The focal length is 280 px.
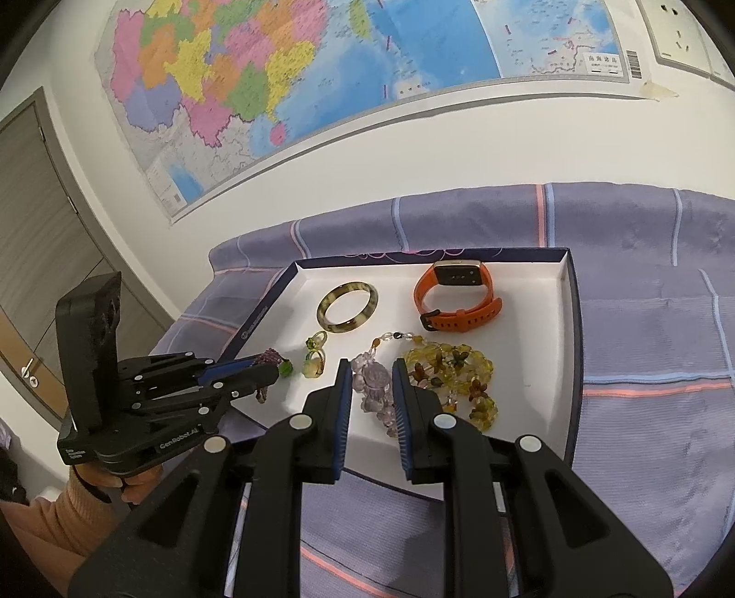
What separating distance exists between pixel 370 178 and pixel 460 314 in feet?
0.697

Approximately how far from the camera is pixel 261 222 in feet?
1.537

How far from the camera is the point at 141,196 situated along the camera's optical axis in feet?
1.977

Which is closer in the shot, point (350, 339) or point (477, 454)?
point (477, 454)

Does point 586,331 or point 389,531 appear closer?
point 389,531

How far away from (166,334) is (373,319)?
1.368 feet

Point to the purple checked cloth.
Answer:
[653,322]

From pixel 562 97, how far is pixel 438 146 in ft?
0.478

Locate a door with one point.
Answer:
[42,239]

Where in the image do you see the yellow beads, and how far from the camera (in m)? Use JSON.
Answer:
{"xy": [455, 368], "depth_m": 0.175}

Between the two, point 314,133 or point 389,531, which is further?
point 314,133

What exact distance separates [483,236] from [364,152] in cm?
16.7

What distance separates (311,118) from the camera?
28.7 centimetres

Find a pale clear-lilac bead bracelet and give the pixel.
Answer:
(375, 382)

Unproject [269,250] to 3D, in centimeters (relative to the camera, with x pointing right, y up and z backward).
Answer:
(-17.3, 7.9, -45.9)

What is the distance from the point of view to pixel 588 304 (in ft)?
0.562

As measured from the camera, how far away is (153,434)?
0.348 ft

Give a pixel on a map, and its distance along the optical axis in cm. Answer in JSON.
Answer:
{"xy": [322, 69], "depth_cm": 23.2}

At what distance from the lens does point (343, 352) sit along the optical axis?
24.1 cm

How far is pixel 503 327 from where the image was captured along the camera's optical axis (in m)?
0.193

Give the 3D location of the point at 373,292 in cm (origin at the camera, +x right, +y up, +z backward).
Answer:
(0.3, 0.4, -27.0)

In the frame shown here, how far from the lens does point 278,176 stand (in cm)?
37.7
